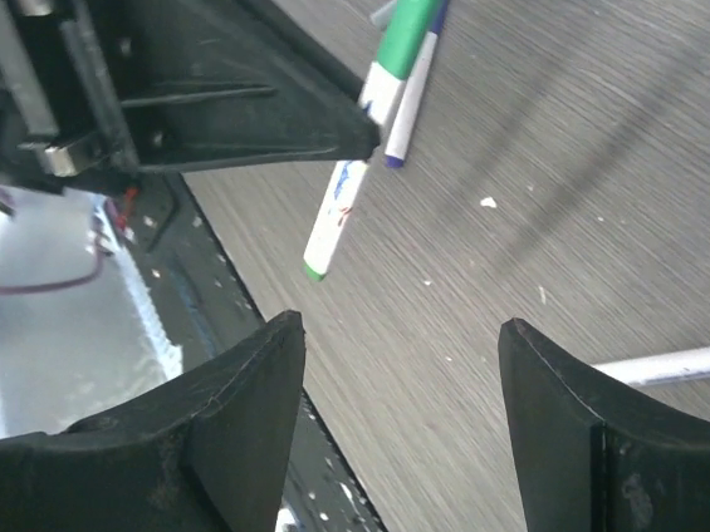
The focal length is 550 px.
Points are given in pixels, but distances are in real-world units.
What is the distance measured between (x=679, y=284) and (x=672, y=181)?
5.1cm

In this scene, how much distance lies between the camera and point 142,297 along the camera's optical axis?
56.6cm

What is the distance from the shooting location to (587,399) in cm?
8.3

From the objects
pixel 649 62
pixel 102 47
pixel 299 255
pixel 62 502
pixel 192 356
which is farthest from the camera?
pixel 192 356

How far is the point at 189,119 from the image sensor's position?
0.189 meters

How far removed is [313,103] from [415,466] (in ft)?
0.789

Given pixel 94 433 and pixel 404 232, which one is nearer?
pixel 94 433

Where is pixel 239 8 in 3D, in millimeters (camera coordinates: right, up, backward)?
(-34, 78, -167)

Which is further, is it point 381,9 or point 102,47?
point 381,9

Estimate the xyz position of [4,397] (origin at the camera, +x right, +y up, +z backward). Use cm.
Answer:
(-47.0, -17.7, -78.0)

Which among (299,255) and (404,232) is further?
(299,255)

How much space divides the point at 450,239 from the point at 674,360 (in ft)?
0.474

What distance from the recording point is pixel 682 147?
0.816 feet

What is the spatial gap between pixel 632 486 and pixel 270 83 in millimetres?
154

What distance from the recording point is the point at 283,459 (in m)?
0.129

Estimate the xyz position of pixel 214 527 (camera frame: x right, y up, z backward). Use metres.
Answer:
(-0.021, -0.040, -0.085)

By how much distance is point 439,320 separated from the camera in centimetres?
33.2

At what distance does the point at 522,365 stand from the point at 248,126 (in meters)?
0.121

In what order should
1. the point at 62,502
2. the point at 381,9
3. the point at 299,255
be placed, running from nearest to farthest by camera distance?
the point at 62,502 < the point at 381,9 < the point at 299,255

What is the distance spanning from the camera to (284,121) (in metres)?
0.181

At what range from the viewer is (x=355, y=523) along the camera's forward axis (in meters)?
0.357

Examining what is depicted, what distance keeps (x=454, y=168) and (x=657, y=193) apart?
0.123 metres

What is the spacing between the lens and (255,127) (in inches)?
7.26
